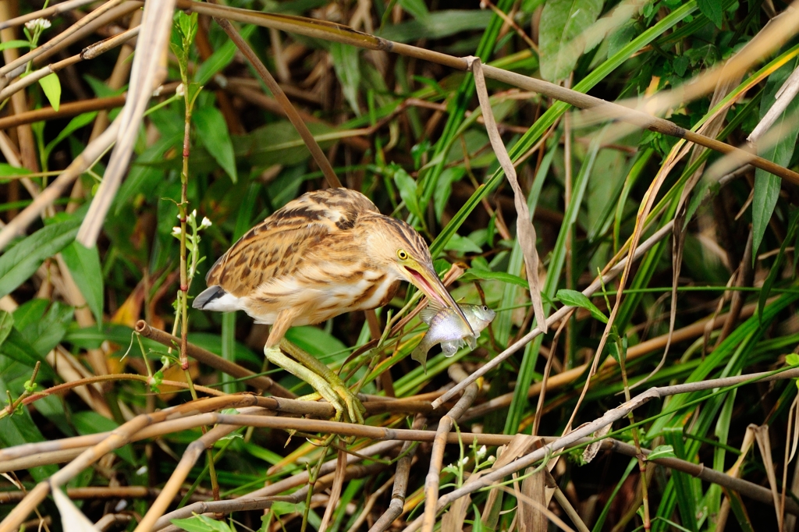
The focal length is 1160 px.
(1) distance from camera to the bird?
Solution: 79.4 cm
